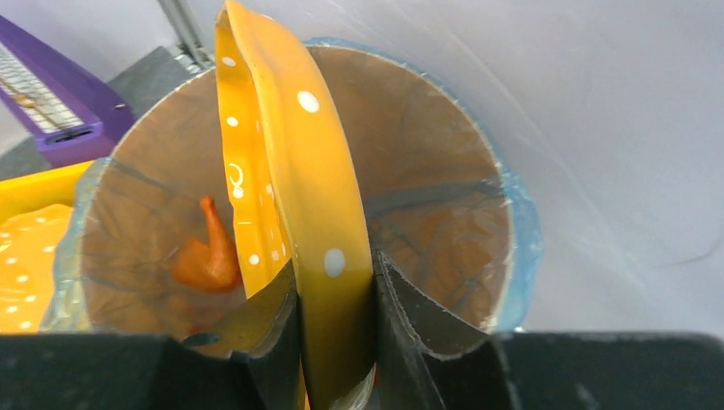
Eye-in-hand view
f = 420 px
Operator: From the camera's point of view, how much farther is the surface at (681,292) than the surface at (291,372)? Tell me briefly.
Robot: by 14.7 cm
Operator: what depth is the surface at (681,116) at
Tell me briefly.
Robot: Close to 17.1 cm.
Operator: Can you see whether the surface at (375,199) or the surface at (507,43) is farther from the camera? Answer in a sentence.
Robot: The surface at (375,199) is further.
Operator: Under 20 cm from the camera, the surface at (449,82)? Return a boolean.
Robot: False
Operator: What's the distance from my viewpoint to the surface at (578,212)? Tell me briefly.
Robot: Maybe 25.6 cm.
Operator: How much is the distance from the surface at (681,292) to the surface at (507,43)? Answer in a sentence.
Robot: It's about 16.9 cm.
